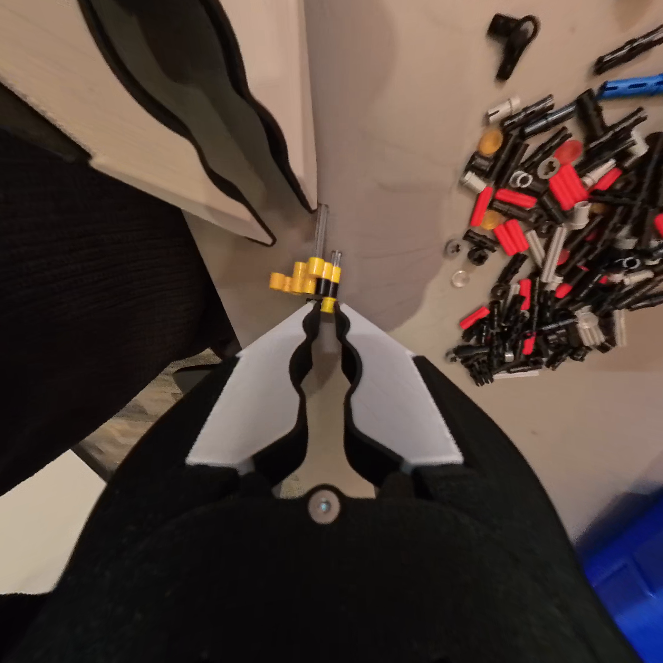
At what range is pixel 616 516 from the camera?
0.709 feet

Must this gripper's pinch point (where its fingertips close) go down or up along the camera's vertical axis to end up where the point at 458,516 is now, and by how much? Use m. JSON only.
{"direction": "down", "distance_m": 0.048}

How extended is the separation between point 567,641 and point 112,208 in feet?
0.723

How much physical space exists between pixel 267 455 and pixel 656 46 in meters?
0.171

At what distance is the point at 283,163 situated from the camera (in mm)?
98

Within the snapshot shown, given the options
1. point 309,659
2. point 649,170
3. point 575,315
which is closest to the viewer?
point 309,659

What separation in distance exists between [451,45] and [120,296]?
0.208 m

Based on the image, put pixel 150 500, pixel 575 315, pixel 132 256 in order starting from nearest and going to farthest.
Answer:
pixel 150 500
pixel 575 315
pixel 132 256

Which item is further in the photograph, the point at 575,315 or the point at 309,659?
the point at 575,315

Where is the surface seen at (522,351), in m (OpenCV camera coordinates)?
(0.106, 0.011, 0.154)

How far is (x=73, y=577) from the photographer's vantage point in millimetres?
46

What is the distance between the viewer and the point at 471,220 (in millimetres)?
126

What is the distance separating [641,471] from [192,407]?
0.280m

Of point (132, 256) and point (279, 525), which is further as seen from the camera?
point (132, 256)

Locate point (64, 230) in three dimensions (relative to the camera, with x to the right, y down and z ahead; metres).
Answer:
(-0.135, -0.051, 0.140)

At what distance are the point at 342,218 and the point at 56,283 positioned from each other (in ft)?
0.497

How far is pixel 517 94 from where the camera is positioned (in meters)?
0.104

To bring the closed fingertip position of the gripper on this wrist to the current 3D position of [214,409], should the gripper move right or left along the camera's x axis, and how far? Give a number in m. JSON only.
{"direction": "left", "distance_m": 0.032}

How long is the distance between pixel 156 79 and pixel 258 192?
0.061 metres

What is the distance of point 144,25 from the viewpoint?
116 mm

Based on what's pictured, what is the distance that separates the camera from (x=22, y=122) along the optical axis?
6.3cm

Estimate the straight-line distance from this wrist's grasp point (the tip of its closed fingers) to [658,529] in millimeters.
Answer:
264

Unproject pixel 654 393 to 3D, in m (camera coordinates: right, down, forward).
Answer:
(0.181, 0.035, 0.155)

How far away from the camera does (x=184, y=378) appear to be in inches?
13.84

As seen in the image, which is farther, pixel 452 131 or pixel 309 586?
pixel 452 131

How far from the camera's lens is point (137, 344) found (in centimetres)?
19.9

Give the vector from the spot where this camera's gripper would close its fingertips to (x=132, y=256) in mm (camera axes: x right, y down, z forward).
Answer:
(-121, -31, 17)
